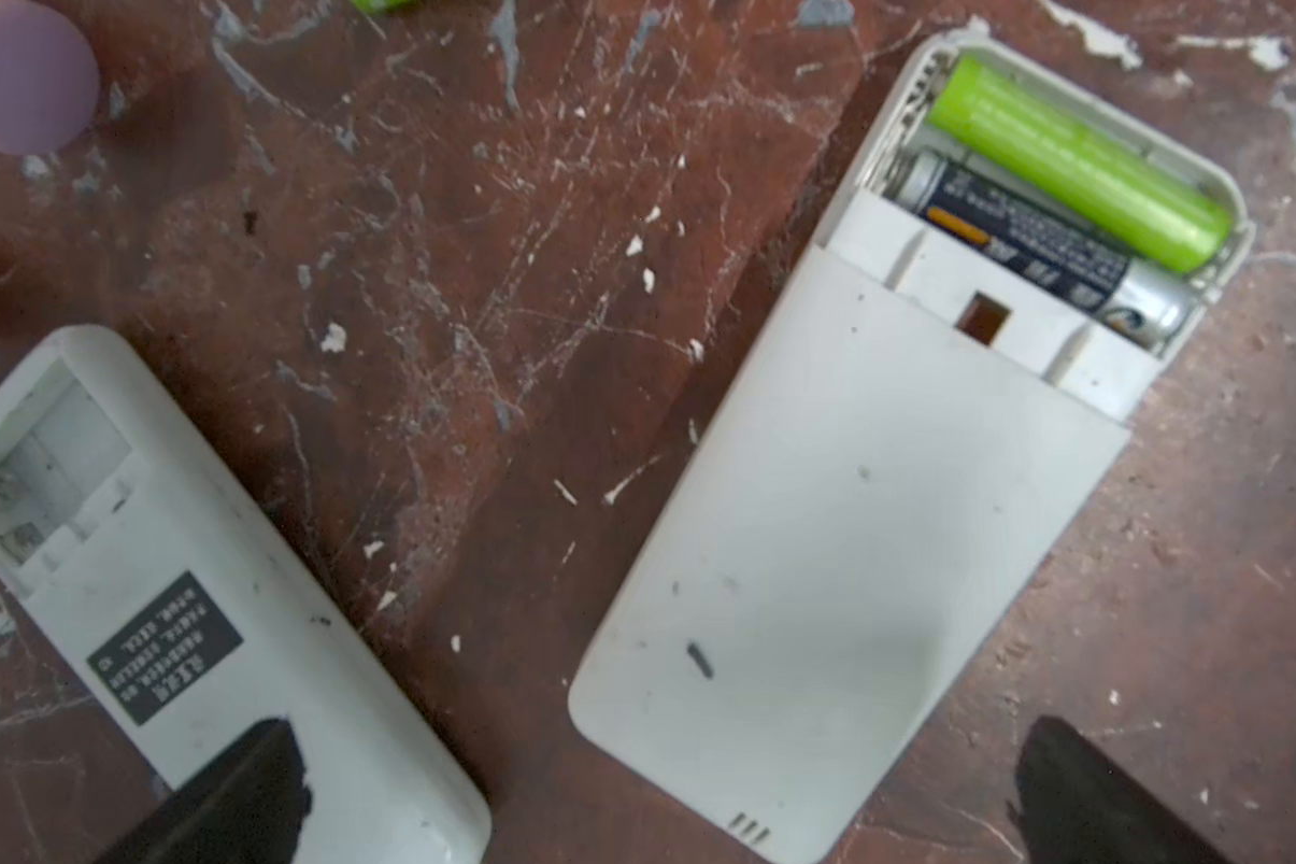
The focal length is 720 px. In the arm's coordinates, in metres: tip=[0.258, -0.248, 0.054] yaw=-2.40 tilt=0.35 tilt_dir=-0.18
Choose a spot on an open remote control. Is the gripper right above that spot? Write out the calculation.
Open remote control: pixel (841, 558)
Where the gripper would land: (692, 638)
Gap right in the image ≈ 0.024 m
Gap up in the image ≈ 0.016 m
Image right, in the arm's axes = (cos(yaw), sin(yaw)) = (cos(-2.40), sin(-2.40)) = (-0.737, -0.675)
Image up, in the arm's axes = (-sin(yaw), cos(yaw)) = (0.675, -0.737)
Move = gap right × image right + gap up × image up = 0.024 × (-0.737, -0.675) + 0.016 × (0.675, -0.737) = (-0.007, -0.028) m
Target = tip + move = (0.258, -0.248) + (-0.007, -0.028) = (0.251, -0.276) m
Length of the move = √((-0.007)² + (-0.028)²) = 0.029 m
Lined up (within 0.02 m)? 0.029 ≥ 0.02, so no
